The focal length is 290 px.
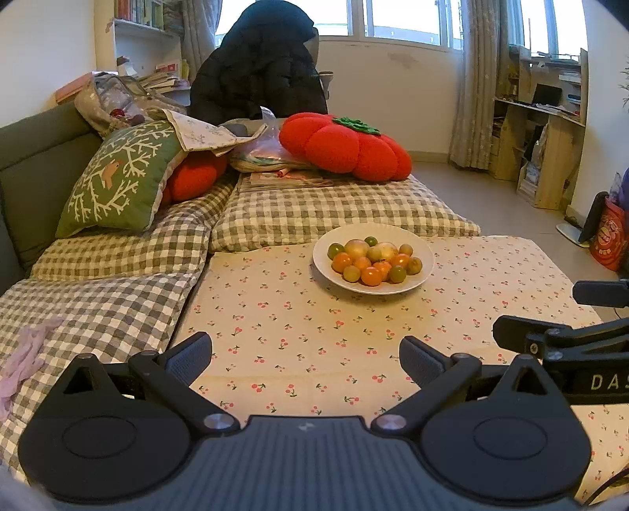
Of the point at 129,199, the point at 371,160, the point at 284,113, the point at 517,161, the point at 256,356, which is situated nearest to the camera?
the point at 256,356

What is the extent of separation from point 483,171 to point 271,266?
8.337 ft

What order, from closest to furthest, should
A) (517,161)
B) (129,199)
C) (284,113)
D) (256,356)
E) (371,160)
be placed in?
(256,356), (129,199), (371,160), (284,113), (517,161)

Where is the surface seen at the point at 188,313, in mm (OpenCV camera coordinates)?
(-199, 74, 468)

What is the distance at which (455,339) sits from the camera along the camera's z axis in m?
0.384

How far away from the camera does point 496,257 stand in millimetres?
548

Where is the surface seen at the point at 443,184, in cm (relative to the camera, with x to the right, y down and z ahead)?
(103.9, -63.8, 195.5)

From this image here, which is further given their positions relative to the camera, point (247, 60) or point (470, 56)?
point (470, 56)

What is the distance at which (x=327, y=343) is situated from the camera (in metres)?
0.404

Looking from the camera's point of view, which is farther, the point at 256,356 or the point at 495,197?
the point at 495,197

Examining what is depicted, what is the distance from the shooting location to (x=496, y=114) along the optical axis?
1848mm

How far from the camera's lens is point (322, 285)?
1.663 feet

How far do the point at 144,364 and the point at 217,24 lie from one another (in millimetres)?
2660

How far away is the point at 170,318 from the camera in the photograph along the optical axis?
411 mm

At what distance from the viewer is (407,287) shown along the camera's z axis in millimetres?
431

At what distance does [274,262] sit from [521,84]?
2.773m

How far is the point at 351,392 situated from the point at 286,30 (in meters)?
1.563

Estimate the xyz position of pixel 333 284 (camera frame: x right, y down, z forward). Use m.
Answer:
(0.049, 0.027, 0.505)

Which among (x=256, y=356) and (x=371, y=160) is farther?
(x=371, y=160)

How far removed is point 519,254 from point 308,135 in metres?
0.586

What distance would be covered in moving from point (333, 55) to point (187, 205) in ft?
6.959

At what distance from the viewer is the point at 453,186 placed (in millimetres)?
1922

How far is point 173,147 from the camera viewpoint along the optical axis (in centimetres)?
59.3
